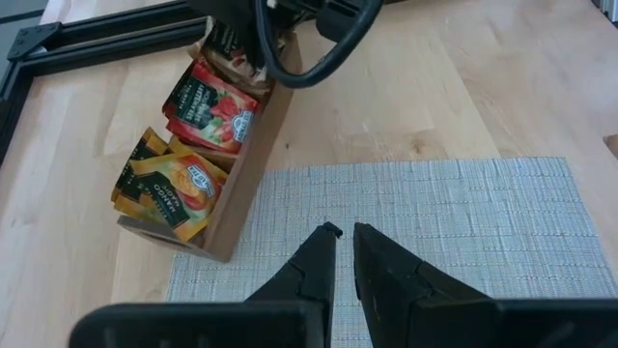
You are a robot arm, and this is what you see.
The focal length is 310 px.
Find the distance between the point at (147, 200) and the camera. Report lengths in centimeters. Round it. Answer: roughly 23 centimeters
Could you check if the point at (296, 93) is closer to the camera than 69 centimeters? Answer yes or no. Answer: yes
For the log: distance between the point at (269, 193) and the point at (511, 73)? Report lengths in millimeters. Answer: roughly 288 millimeters
